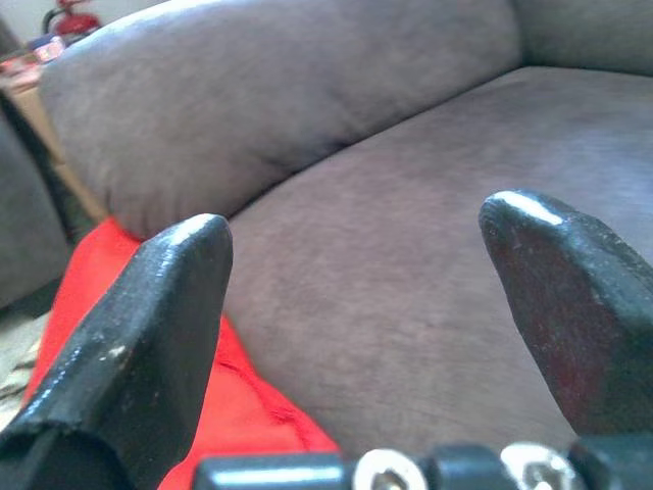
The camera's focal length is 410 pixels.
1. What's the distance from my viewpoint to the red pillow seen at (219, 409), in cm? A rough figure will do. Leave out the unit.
23
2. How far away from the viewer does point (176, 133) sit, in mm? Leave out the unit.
357
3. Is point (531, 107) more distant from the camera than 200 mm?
Yep
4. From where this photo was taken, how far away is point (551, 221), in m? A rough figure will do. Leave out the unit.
0.08
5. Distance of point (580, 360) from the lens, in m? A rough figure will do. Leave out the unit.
0.07
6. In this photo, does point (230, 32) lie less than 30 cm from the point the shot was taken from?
Nope
